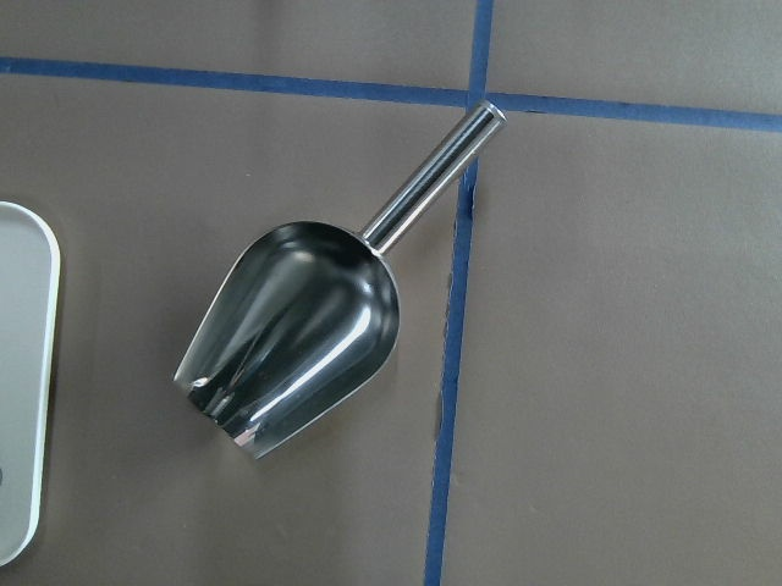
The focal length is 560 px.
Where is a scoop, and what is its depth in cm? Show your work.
Location: (304, 331)
Opposite edges: (206, 415), (504, 117)
Span in the image = sqrt((504 - 206)^2 + (415 - 117)^2) = 421 px
Real span: about 23.7 cm
Depth = focal length * real span / span in the image = 560 * 23.7 / 421 = 31.5 cm
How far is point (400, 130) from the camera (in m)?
0.340
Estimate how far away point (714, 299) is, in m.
0.336
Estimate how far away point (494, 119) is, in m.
0.283
